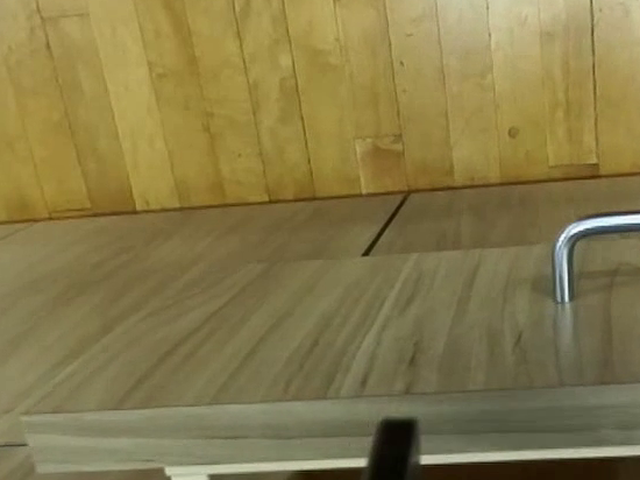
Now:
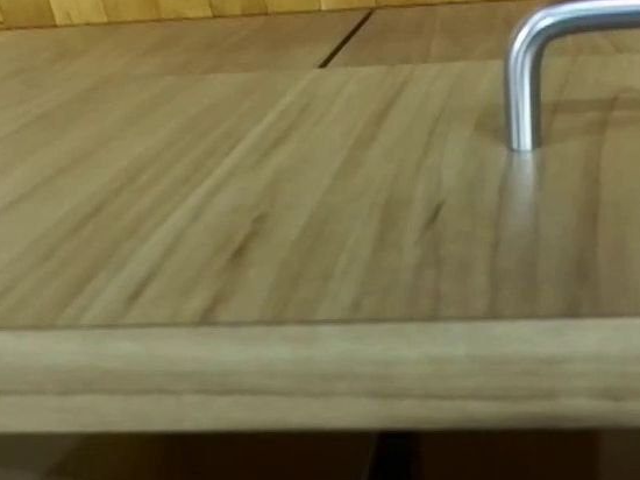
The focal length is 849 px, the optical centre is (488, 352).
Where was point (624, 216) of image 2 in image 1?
[627, 336]
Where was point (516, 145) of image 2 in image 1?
[559, 299]
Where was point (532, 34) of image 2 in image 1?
[567, 237]
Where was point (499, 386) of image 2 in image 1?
[565, 423]
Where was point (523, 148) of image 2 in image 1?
[563, 301]
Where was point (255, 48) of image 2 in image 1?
[314, 228]
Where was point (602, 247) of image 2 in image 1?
[616, 352]
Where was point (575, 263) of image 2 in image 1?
[602, 360]
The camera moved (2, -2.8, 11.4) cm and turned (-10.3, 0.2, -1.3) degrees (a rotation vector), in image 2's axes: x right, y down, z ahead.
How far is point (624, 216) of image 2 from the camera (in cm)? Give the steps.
Match in image 1: (627, 336)
Lens distortion: small
Without the rotation = (627, 336) rotated by (10.3, -0.2, 1.3) degrees = (629, 184)
Disparity in y = 184 - 216 = -32 px
Pixels from centre = 184 - 352 = -168 px
Depth = (focal length × move down - pixels from centre × move ahead) / disparity = (849 × (-2.8) - (-168) × 11.4) / (-32) = (-2377.2 - (-1915.2)) / (-32) = -462 / (-32) = 14.4 cm
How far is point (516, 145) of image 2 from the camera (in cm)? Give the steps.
Match in image 1: (559, 299)
Lens distortion: small
Without the rotation = (559, 299) rotated by (10.3, -0.2, 1.3) degrees = (561, 144)
Disparity in x = 561 - 516 = 45 px
Pixels from centre = 561 - 488 = 73 px
Depth = (focal length × move right - pixels from centre × move ahead) / disparity = (849 × 2 - 73 × 11.4) / 45 = (1698 - 832.2) / 45 = 865.8 / 45 = 19.2 cm
